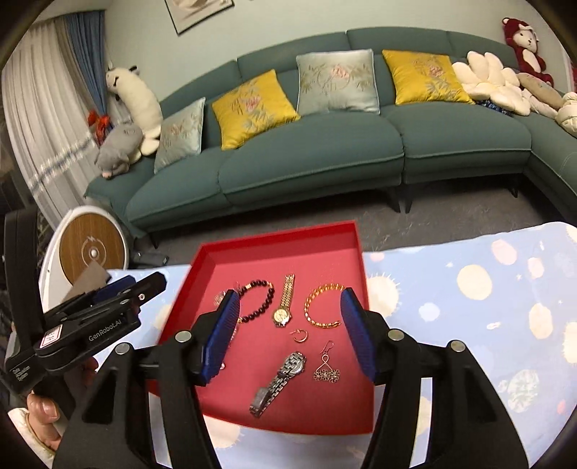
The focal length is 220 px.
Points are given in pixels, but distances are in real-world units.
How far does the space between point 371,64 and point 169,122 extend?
1248 mm

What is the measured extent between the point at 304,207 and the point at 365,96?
2.082ft

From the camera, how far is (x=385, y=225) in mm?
849

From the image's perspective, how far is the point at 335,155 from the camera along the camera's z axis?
696mm

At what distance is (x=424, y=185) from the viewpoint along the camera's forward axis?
3.099 ft

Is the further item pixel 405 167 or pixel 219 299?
pixel 405 167

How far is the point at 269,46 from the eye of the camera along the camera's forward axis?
103.3 cm

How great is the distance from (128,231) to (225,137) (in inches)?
32.32

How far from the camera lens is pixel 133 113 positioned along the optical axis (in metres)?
1.259

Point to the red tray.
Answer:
[359,267]

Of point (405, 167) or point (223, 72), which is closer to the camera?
point (405, 167)

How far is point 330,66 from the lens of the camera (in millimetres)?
844

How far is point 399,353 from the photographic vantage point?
0.206 ft

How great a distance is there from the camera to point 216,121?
114.7 centimetres

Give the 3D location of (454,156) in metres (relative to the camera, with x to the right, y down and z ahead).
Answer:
(0.571, -0.268, 0.571)

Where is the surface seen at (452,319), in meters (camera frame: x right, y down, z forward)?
(0.176, 0.092, 0.177)

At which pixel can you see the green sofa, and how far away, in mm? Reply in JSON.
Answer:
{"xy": [314, 162], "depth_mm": 717}

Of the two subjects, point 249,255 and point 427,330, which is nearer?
point 427,330

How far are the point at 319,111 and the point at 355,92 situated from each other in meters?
0.206
